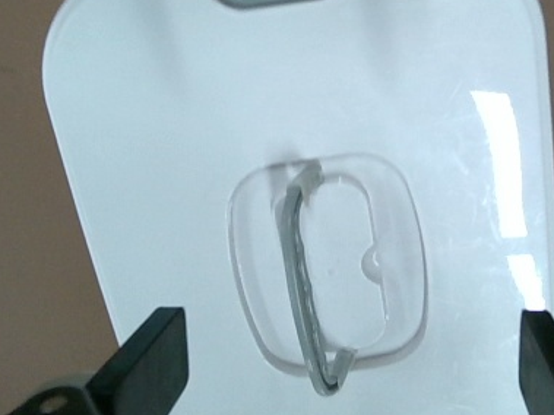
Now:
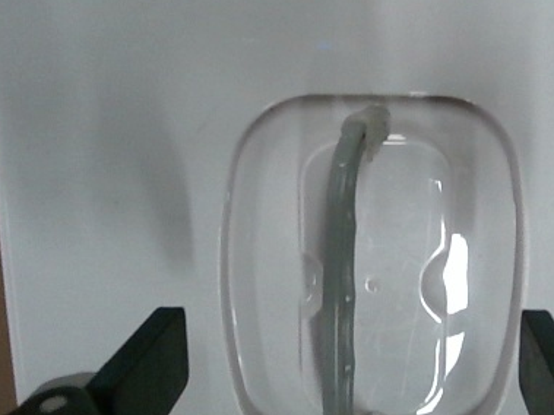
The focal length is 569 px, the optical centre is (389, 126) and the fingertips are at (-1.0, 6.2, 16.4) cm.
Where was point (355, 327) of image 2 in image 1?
[317, 301]
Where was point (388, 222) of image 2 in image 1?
[333, 233]
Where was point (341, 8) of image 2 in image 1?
[278, 110]
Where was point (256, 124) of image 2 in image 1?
[240, 186]
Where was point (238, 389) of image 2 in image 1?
[258, 341]
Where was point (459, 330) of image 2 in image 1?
[393, 291]
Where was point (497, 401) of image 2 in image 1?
[425, 331]
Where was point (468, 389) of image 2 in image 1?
[405, 326]
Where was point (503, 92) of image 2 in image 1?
[392, 145]
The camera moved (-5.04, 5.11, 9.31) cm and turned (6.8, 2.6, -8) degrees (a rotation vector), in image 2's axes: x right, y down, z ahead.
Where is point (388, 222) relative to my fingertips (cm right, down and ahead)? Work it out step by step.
Match in image 1: (333, 233)
Lens distortion: small
With the camera's turn undone = (333, 233) rotated by (-6.8, -2.6, 8) degrees = (285, 294)
Disparity in x = 285 - 388 = -103 px
Pixels from centre = 285 - 389 = -104 px
Depth = (focal length * move right - pixels from centre * move ahead) / disparity = (569 * (-5.04) - (-104) * 9.31) / (-103) = (-2867.76 - (-968.24)) / (-103) = -1899.52 / (-103) = 18.4 cm
Right of the camera = (x - centre x) * depth / focal length = (388 - 389) * 18.4 / 569 = 0.0 cm
Down from the camera = (y - centre y) * depth / focal length = (222 - 126) * 18.4 / 569 = 3.1 cm
Offset = (right, down, depth) - fingertips = (0.0, 3.1, 18.4) - (-1.0, 6.2, 16.4) = (1.0, -3.1, 2.0) cm
Between the fingers? no
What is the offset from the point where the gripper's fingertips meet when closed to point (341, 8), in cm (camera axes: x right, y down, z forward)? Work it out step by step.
Match in image 1: (278, 110)
Lens distortion: small
With the camera's turn undone = (278, 110) rotated by (-6.8, -2.6, 8) degrees = (249, 160)
Disparity in y = 160 - 8 = 152 px
Pixels from centre = 160 - 126 = 34 px
Depth = (focal length * move down - pixels from centre * move ahead) / disparity = (569 * 5.11 - 34 * 9.31) / 152 = (2907.59 - 316.54) / 152 = 2591.05 / 152 = 17.0 cm
Right of the camera = (x - centre x) * depth / focal length = (341 - 389) * 17.0 / 569 = -1.4 cm
Down from the camera = (y - centre y) * depth / focal length = (8 - 126) * 17.0 / 569 = -3.5 cm
Offset = (right, down, depth) - fingertips = (-1.4, -3.5, 17.0) - (-1.0, 6.2, 16.4) = (-0.4, -9.7, 0.6) cm
Between the fingers? no
